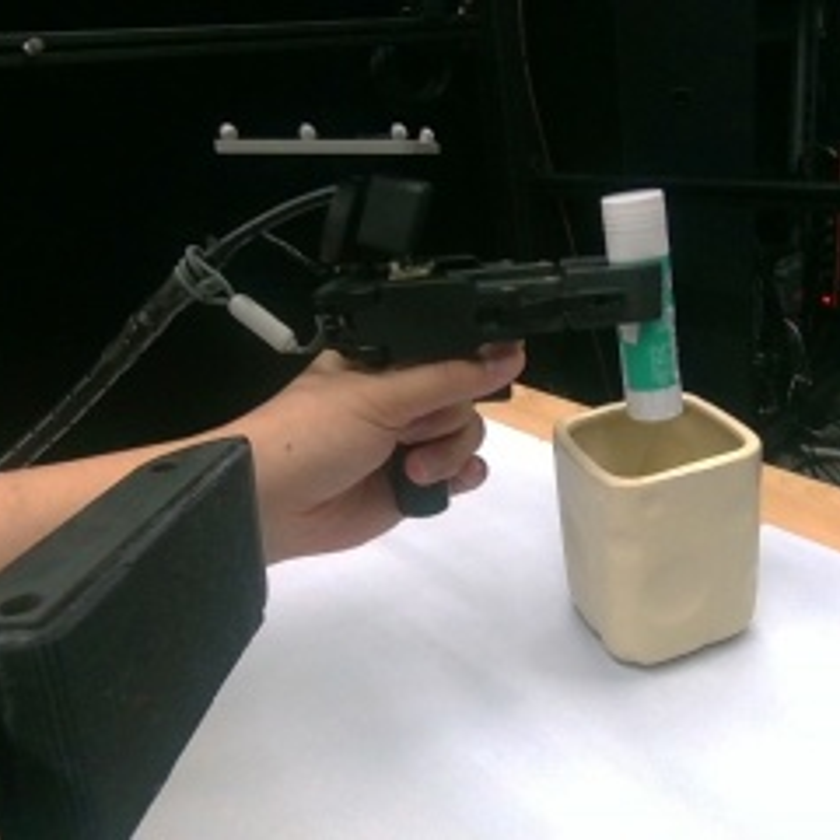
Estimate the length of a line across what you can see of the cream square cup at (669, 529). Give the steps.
Physical size ~ 9.1 cm
Edges: (565, 540), (757, 521)
Size in the image = sqrt((757 - 565)**2 + (540 - 521)**2) = 193 px
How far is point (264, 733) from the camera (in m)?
0.355
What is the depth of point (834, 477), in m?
1.773
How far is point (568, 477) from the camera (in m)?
0.360
